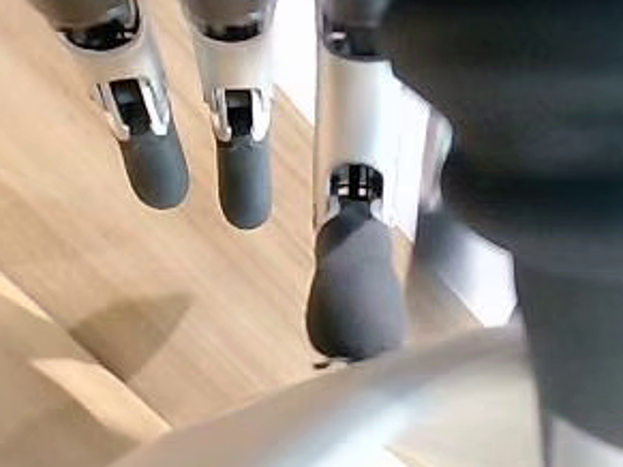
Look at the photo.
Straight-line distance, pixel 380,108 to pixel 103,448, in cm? 8.5 centimeters
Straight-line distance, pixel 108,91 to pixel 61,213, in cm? 2.7 centimeters
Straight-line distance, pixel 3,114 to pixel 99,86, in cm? 2.3 centimeters
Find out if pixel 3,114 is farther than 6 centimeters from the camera yes
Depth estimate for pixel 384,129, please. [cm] 12.9 centimeters
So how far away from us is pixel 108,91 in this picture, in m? 0.122 meters
